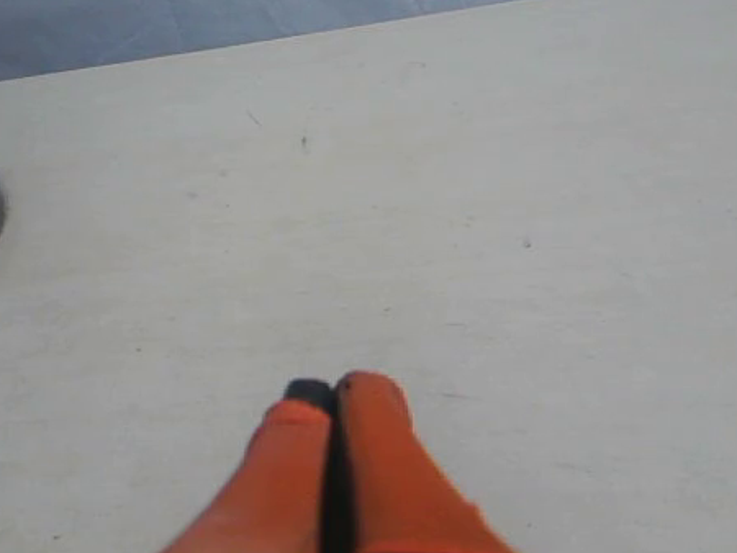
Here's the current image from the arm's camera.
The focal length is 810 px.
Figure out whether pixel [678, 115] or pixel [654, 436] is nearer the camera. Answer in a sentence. Pixel [654, 436] is closer to the camera.
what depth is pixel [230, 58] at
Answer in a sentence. It's roughly 25.5 inches from the lens.
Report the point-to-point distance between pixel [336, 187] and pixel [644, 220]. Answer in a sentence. The distance is about 6.8 inches.
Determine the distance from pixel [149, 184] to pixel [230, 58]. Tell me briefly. ~7.1 inches
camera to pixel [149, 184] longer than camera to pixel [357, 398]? yes
